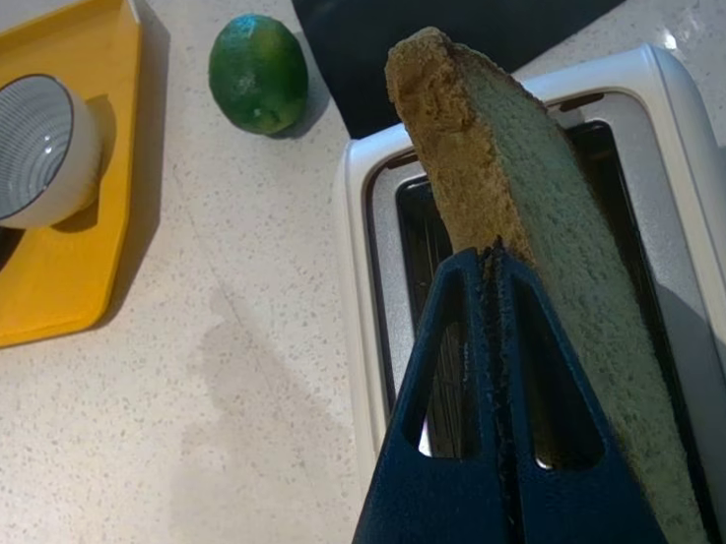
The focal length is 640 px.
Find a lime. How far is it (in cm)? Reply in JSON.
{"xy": [255, 54], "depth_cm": 41.0}
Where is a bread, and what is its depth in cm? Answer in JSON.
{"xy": [513, 197], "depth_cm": 12.4}
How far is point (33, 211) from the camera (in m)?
0.452
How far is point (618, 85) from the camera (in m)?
0.194
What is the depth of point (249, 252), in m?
0.441
